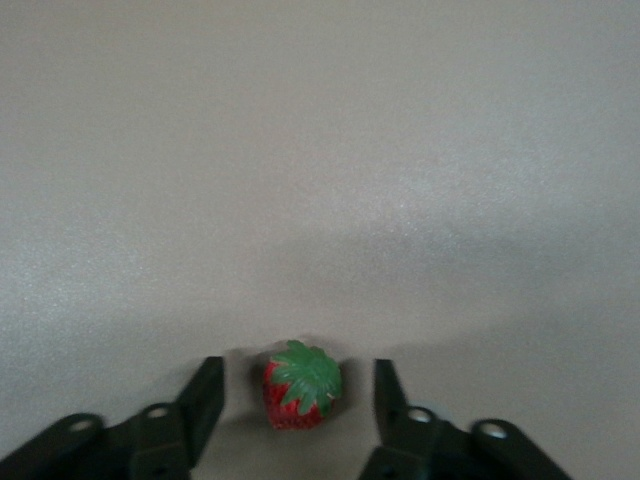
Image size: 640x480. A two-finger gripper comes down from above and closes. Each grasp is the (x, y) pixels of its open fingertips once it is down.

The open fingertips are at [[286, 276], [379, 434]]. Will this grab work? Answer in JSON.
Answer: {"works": false, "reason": "slips"}

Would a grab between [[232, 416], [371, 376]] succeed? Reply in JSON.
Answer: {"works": true}

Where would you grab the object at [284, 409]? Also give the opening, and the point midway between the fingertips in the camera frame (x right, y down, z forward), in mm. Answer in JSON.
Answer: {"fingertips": [[235, 404], [361, 358]], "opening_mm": 55, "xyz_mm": [-9, 57, 161]}

